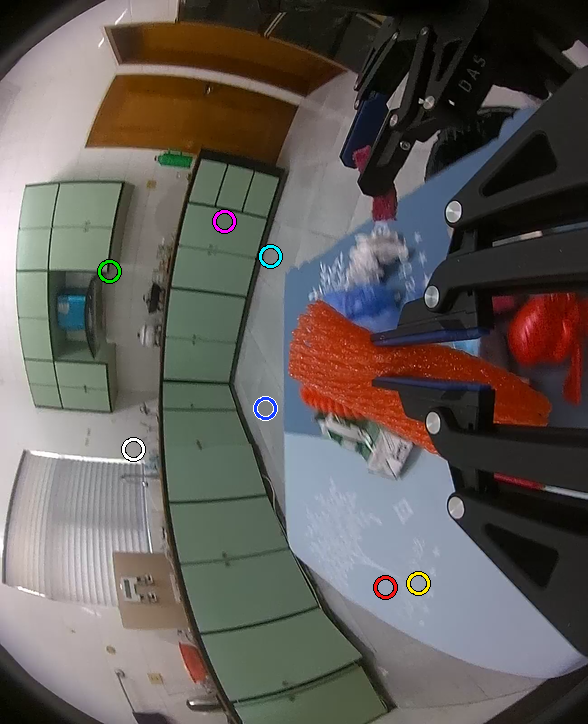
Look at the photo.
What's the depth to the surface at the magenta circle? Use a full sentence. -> From where the picture was taken, the surface at the magenta circle is about 193 centimeters away.
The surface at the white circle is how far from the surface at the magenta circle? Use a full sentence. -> The distance from the surface at the magenta circle to the surface at the white circle is 220 centimeters.
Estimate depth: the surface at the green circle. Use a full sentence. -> The estimated depth of the surface at the green circle from the camera is 182 centimeters.
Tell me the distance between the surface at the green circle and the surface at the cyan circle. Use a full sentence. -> In the real scene, the surface at the green circle and the surface at the cyan circle are separated by 141 centimeters, point to point.
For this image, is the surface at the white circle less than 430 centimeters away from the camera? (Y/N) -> Y
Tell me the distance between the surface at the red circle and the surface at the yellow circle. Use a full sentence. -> The segment joining the surface at the red circle and the surface at the yellow circle has a length of 6 centimeters.
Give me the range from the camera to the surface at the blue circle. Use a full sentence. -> The distance between the lens and the surface at the blue circle is 198 centimeters.
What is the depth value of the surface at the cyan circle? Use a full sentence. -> The range from the camera to the surface at the cyan circle is 208 centimeters.
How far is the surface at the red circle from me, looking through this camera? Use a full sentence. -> The photo places the surface at the red circle at a depth of 26 centimeters.
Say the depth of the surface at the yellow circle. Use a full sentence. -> The surface at the yellow circle has a depth from the camera of 22 centimeters.
